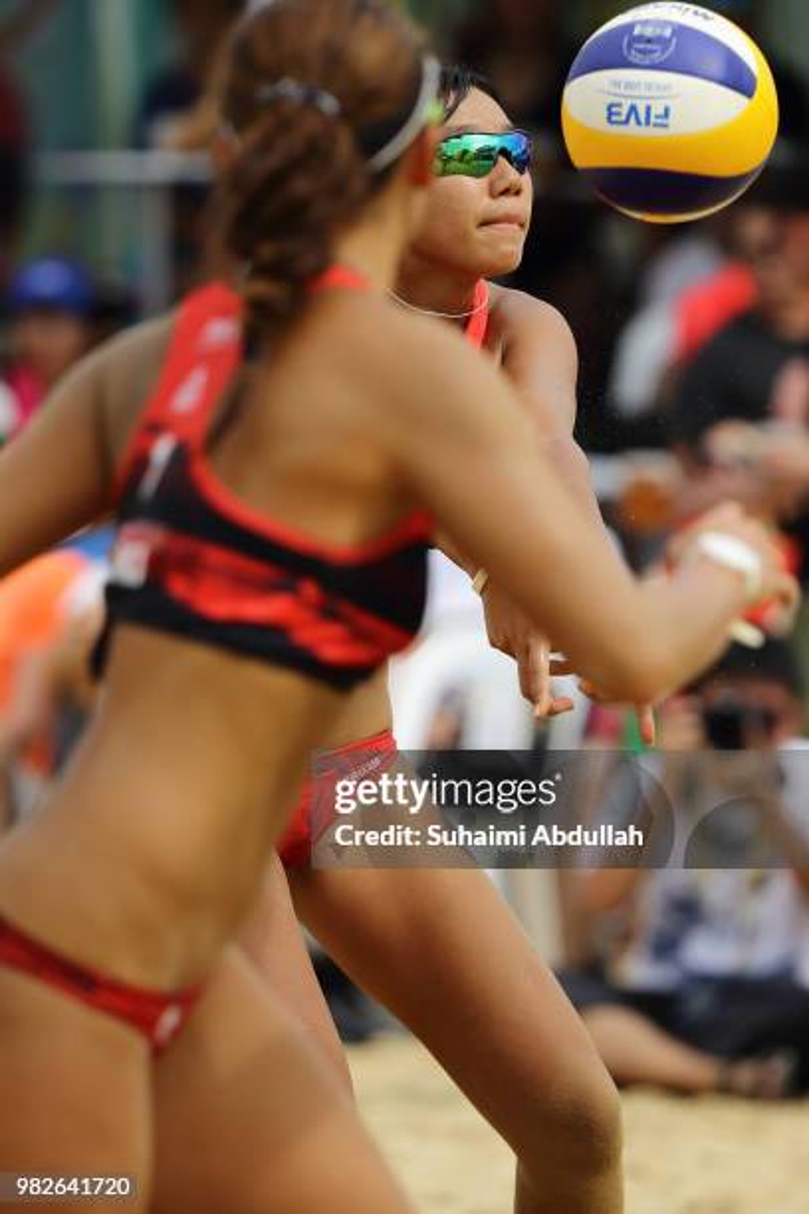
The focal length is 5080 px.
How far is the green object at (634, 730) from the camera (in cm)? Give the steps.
Edge pixels: (626, 711), (640, 753)
Physical size ≈ 9.9 cm
Size in pixels = √((640 - 626)² + (753 - 711)²) = 44 px
Depth = focal length · physical size / size in pixels = 5080 · 9.9 / 44 = 1143.0 cm
